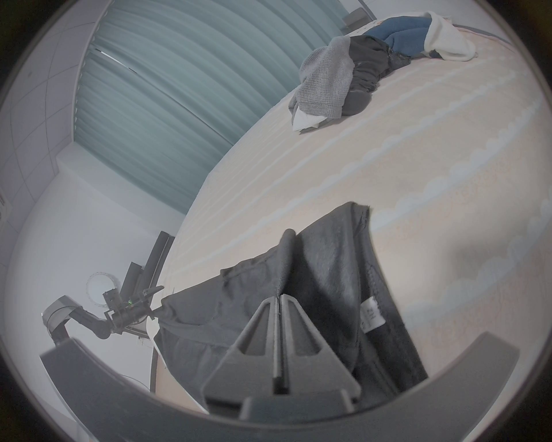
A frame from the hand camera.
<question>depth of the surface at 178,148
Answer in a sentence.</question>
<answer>The depth is 151.8 centimeters.</answer>
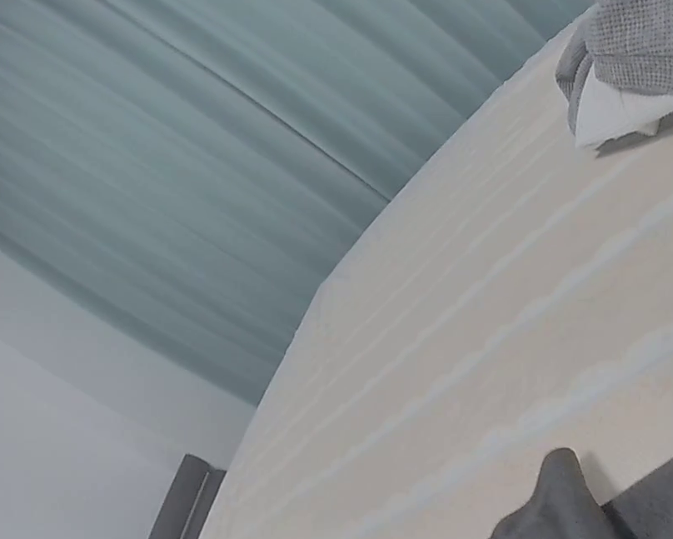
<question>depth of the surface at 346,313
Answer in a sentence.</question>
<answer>The depth is 77.1 centimeters.</answer>
